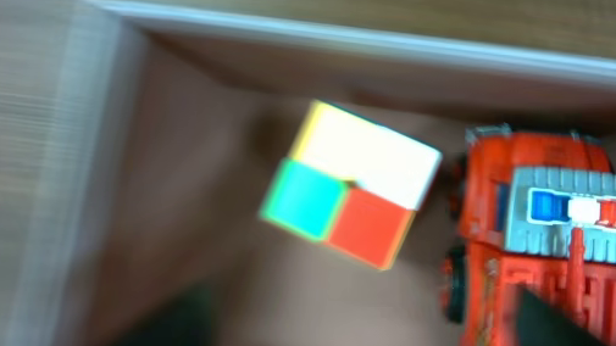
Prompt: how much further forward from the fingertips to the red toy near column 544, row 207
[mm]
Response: 40 millimetres

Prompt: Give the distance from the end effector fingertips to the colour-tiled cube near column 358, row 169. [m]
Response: 0.062 metres

